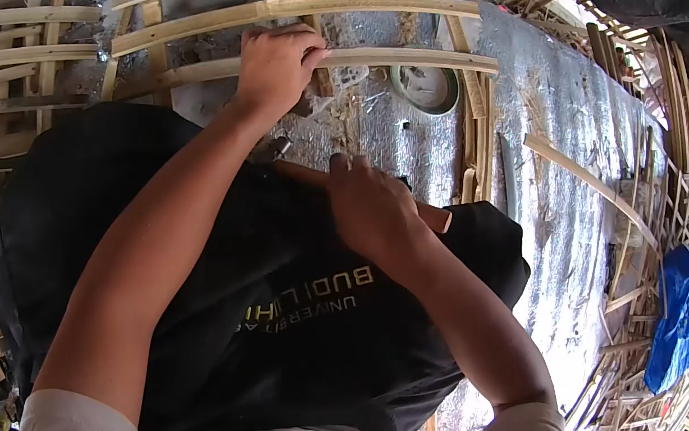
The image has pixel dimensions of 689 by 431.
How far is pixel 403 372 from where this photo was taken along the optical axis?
373 millimetres

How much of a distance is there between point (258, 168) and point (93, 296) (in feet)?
0.98

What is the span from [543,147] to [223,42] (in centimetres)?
55.5

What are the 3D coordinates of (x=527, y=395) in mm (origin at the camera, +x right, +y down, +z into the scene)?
(193, 169, 278)

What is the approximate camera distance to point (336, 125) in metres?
0.52

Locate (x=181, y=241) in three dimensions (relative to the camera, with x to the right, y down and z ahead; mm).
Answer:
(-133, 19, 261)

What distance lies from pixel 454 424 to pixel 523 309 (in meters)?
0.30

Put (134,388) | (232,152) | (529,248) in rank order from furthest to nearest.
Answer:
(529,248)
(232,152)
(134,388)

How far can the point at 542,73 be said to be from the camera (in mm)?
691

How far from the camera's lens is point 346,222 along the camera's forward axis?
33.0cm

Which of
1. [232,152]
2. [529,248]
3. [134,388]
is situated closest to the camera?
[134,388]

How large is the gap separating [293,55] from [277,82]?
0.03m

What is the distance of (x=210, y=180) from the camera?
0.29 metres

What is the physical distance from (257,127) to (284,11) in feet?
0.62

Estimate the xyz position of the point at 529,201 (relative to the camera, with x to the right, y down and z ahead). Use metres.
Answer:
(0.410, -0.041, 0.683)

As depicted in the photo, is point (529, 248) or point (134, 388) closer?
point (134, 388)

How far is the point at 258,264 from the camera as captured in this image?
359mm

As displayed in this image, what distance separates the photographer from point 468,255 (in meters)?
0.43

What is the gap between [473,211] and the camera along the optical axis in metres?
0.46

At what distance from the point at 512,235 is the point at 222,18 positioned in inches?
18.96

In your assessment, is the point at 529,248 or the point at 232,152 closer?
the point at 232,152

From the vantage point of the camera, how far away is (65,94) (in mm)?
361
